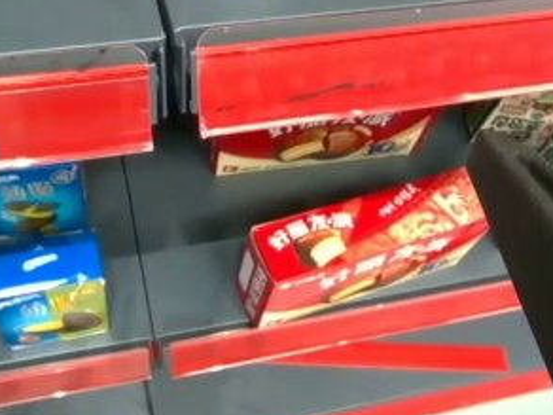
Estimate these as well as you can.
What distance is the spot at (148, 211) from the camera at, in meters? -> Around 0.689 meters.
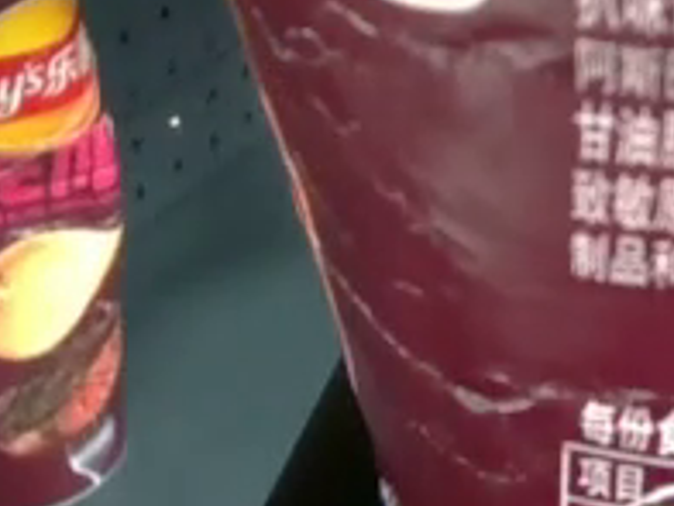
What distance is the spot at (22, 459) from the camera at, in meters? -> Around 0.377 meters.
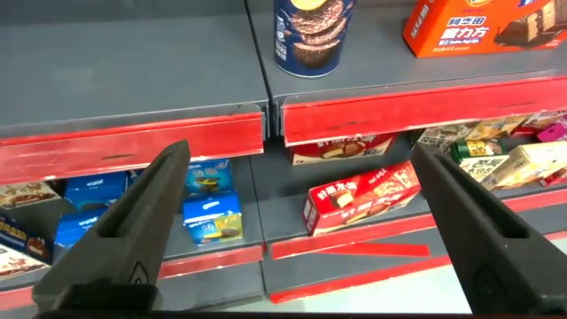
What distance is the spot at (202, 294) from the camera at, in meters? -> Around 0.856 meters.
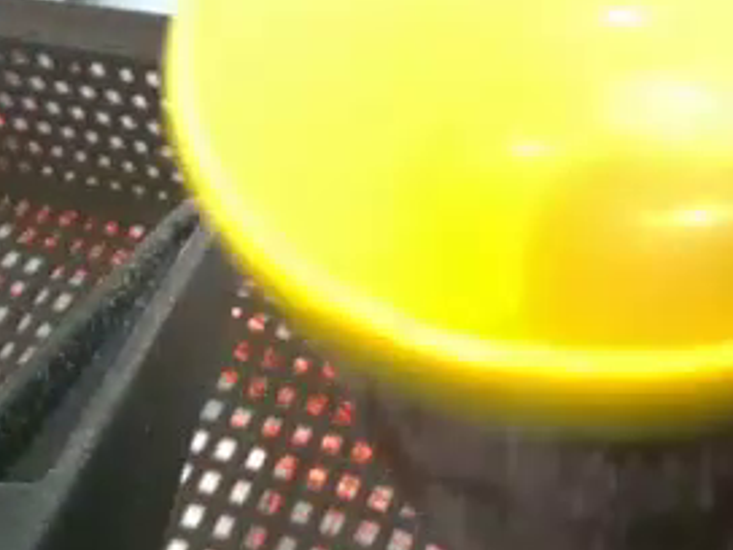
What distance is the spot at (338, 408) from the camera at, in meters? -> Around 0.296 meters.
